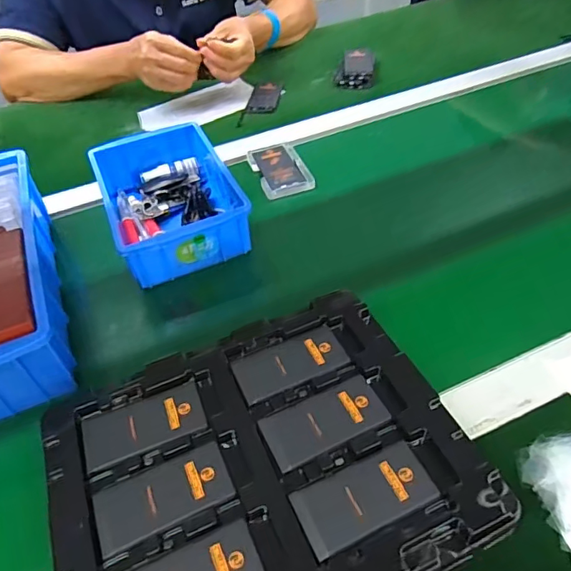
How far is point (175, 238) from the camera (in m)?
0.522
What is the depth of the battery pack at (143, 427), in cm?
36.7
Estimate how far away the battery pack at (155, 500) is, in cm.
33.3
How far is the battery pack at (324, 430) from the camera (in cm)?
36.3
